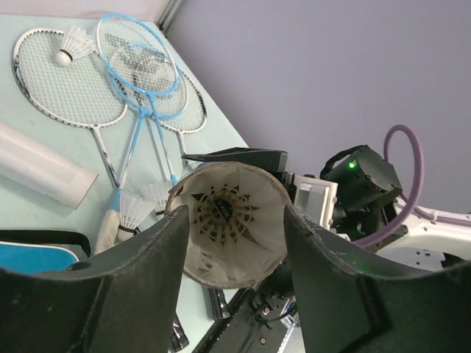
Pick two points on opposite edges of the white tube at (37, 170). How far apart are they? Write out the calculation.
Real size ≈ 6.2 cm
Opposite edges: (29, 187), (49, 148)
Size in pixels = √((49 − 29)² + (187 − 148)²) = 44 px
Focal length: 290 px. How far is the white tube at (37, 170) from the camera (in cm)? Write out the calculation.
Distance from the camera = focal length × real size ÷ size in pixels = 290 × 6.2 ÷ 44 = 40.9 cm
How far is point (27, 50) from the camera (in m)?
0.537
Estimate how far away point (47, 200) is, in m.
0.437
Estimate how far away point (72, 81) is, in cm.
56.6
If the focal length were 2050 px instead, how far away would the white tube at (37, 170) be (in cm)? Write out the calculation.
Distance from the camera = focal length × real size ÷ size in pixels = 2050 × 6.2 ÷ 44 = 288.9 cm
